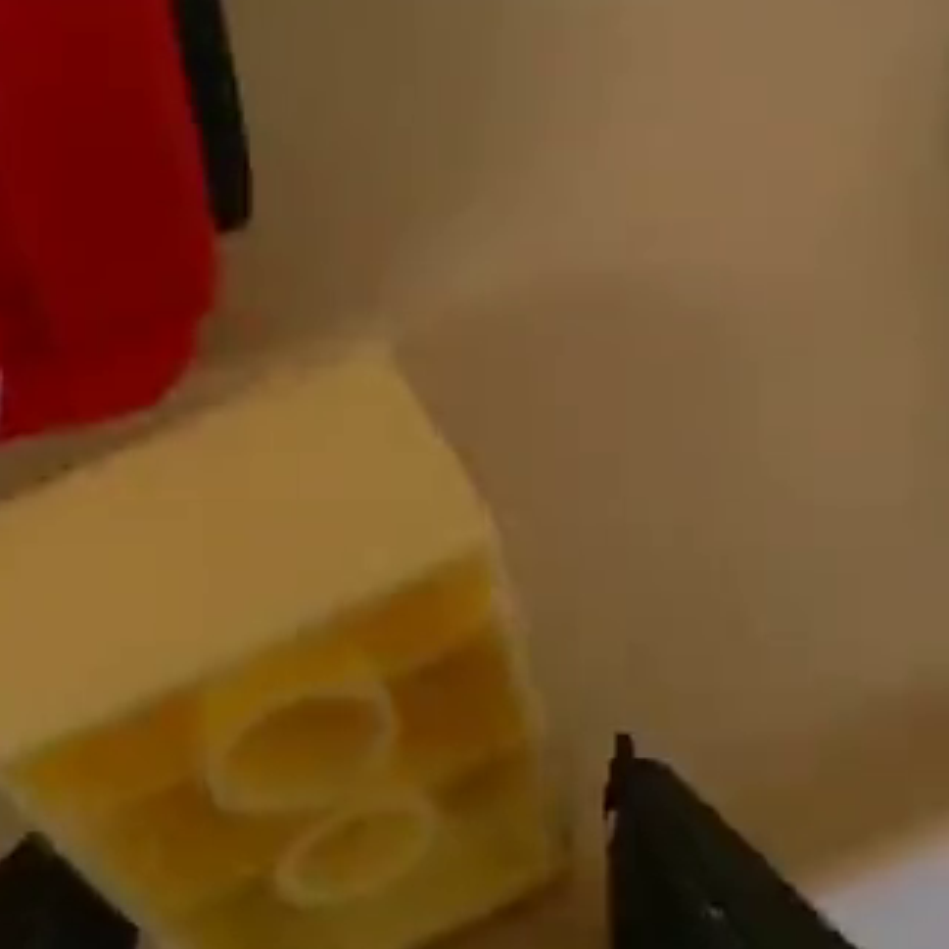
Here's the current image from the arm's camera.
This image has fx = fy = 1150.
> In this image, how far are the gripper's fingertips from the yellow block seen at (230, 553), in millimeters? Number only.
37
